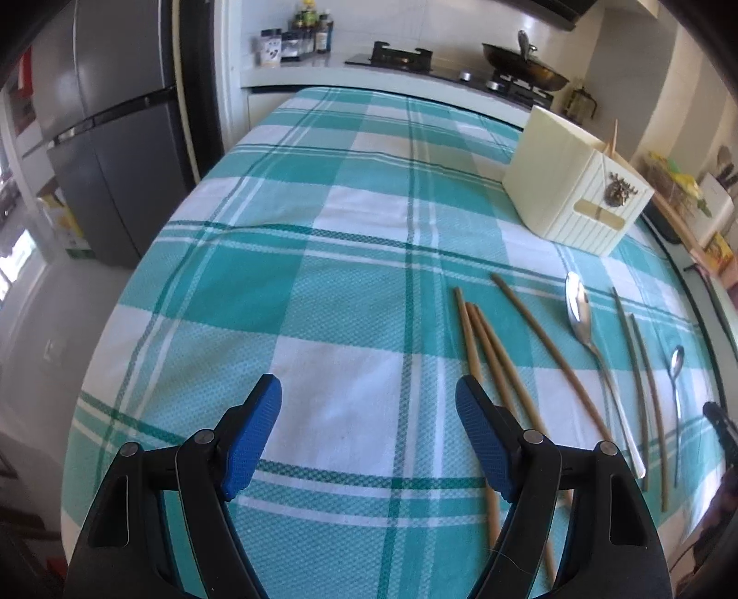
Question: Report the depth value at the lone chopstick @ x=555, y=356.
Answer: about 18 cm

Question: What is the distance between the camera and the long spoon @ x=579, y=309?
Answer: about 20 cm

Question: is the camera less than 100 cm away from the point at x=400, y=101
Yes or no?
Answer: yes

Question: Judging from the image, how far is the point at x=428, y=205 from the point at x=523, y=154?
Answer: about 15 cm

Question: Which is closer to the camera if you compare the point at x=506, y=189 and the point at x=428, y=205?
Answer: the point at x=428, y=205

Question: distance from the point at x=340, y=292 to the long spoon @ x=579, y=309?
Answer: about 20 cm

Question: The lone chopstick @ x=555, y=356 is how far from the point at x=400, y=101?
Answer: about 59 cm

